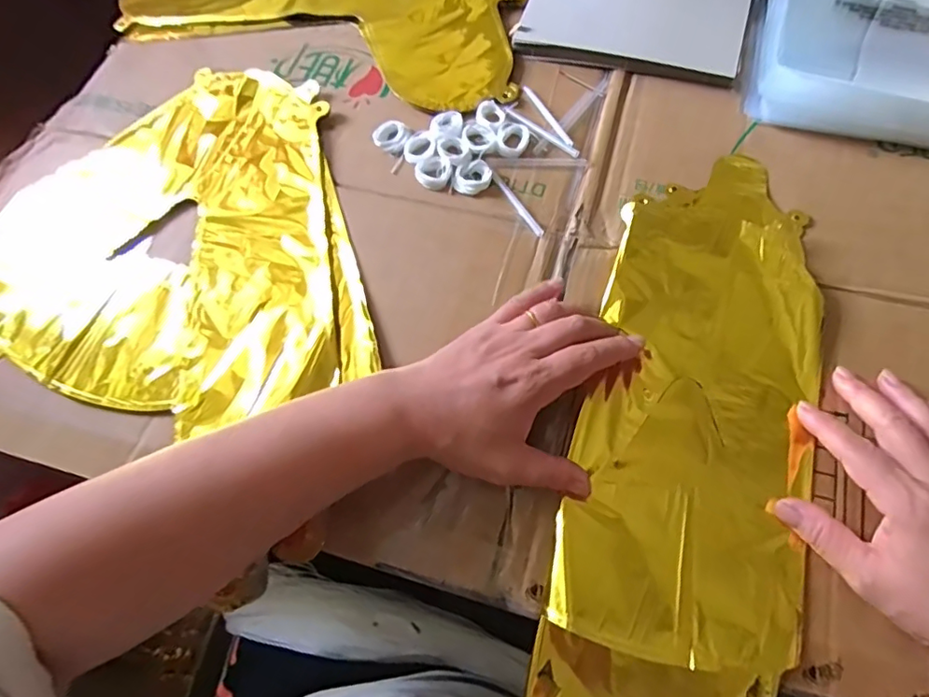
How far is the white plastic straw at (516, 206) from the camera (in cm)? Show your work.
Endpoints: (492, 173), (542, 237)
Actual span: about 6.2 cm
Span in pixels = sqrt((542 - 492)^2 + (237 - 173)^2) = 81 px
Focal length: about 550 px
Distance = focal length * actual span / span in pixels = 550 * 6.2 / 81 = 42.1 cm
